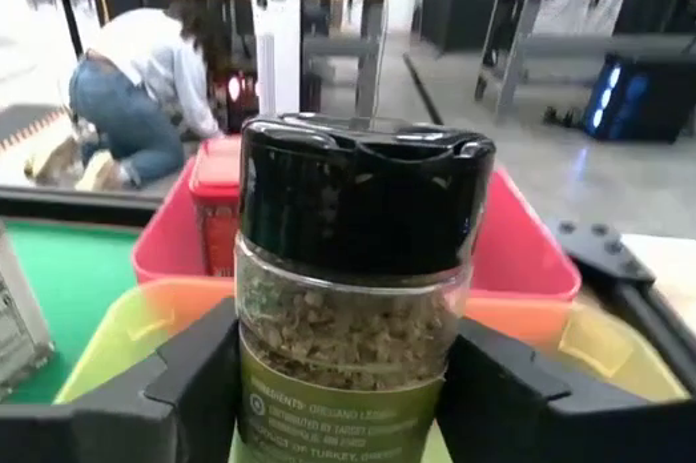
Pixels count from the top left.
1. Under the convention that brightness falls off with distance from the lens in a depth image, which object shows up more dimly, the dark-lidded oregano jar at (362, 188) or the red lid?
the red lid
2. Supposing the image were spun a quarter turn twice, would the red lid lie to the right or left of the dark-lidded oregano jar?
right
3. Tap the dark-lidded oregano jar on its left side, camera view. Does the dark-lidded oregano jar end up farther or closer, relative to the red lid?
farther
